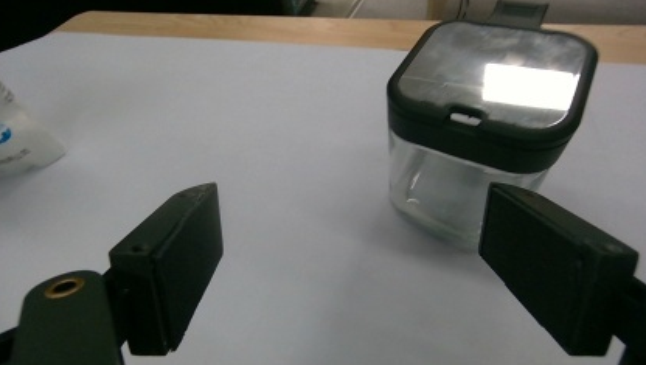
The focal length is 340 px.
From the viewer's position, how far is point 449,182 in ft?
0.55

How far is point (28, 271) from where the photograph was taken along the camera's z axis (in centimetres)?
22.3

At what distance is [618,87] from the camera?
0.801 feet

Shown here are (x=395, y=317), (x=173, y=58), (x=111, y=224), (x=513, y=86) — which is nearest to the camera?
(x=513, y=86)

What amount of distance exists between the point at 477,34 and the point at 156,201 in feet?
0.75

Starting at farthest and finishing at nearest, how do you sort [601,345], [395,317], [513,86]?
[395,317]
[513,86]
[601,345]

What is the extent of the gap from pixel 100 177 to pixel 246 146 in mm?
121

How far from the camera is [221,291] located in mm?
194

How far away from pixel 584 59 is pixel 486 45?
0.128ft

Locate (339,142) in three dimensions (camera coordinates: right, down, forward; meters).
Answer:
(0.012, -0.030, 0.253)

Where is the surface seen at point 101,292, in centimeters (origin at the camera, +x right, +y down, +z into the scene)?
(-4.0, 2.0, 6.0)

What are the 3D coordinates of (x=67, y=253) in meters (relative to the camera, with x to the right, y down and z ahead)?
(-0.173, 0.048, 0.228)

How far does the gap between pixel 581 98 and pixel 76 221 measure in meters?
0.31

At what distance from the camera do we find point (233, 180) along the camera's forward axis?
24.6 centimetres

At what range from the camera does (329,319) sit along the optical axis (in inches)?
6.88

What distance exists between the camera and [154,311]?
66 mm

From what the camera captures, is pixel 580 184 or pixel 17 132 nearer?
pixel 580 184

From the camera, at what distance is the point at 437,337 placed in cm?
16.1

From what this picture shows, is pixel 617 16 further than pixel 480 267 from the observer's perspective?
Yes

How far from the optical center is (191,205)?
0.08 m

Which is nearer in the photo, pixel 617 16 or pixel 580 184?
pixel 580 184

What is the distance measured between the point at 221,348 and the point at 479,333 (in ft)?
0.42

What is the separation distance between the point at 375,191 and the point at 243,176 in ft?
0.32
